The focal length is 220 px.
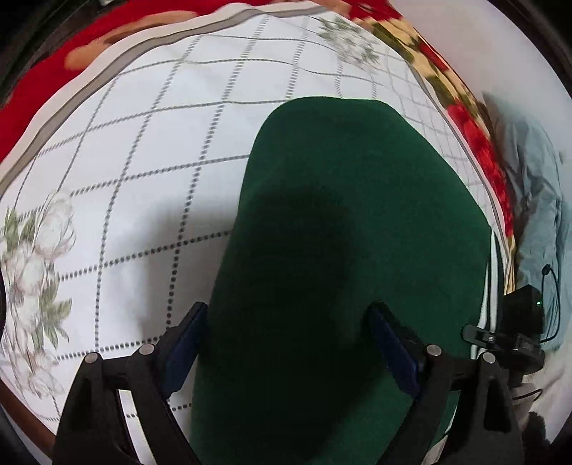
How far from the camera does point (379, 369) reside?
9.9cm

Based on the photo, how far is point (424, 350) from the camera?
0.065 metres

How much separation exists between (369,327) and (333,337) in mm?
20

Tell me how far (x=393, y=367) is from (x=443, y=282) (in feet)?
0.242

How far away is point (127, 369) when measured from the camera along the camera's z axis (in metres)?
0.051

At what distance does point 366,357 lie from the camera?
100 millimetres

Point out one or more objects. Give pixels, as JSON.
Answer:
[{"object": "folded dark green garment", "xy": [343, 222]}, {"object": "white checked bedspread", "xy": [150, 172]}, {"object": "light blue cloth", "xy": [540, 200]}, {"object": "red floral blanket", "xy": [476, 143]}]

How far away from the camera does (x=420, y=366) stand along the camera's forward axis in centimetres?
5.9

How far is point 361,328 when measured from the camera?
0.103 m

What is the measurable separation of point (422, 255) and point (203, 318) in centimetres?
13.2

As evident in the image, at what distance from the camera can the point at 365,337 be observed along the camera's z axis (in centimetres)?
10.2

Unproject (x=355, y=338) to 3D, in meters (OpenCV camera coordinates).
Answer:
(0.034, 0.051, 0.101)

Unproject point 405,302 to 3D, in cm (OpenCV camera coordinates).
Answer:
(6.7, 3.7, 11.1)

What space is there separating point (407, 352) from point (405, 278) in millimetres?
57

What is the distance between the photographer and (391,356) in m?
0.077
